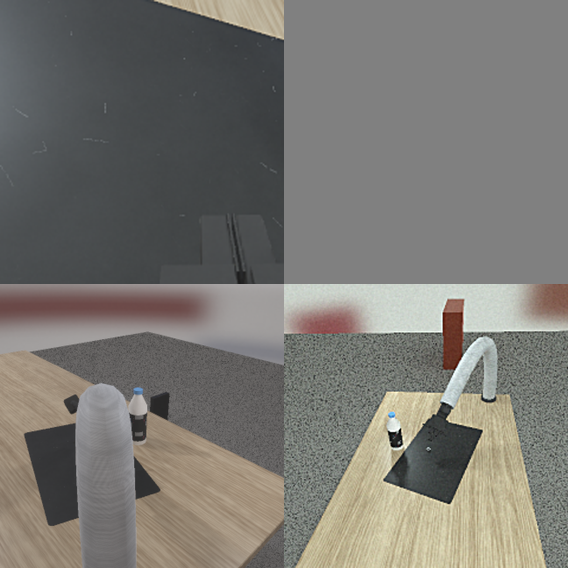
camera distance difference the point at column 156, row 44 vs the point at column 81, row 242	9.0 centimeters
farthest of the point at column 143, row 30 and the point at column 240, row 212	The point at column 143, row 30
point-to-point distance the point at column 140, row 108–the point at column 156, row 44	6.6 centimeters
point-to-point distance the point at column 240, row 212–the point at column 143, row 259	6.7 centimeters
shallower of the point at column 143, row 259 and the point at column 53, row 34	The point at column 143, row 259
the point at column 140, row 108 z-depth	26.2 centimeters
